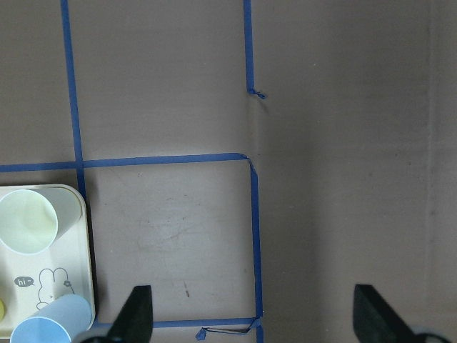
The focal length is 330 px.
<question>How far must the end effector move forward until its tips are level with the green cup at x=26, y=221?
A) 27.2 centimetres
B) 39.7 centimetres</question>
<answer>A) 27.2 centimetres</answer>
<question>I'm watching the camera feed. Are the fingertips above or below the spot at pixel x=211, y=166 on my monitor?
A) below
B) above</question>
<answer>A) below</answer>
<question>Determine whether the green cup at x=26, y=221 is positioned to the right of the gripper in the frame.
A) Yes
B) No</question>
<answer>B) No</answer>
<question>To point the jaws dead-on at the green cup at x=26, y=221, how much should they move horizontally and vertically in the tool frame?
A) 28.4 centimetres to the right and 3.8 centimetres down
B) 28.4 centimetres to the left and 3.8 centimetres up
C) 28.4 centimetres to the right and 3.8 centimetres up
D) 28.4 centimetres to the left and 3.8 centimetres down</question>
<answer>D) 28.4 centimetres to the left and 3.8 centimetres down</answer>
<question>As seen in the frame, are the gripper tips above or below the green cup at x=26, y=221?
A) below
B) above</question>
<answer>A) below</answer>
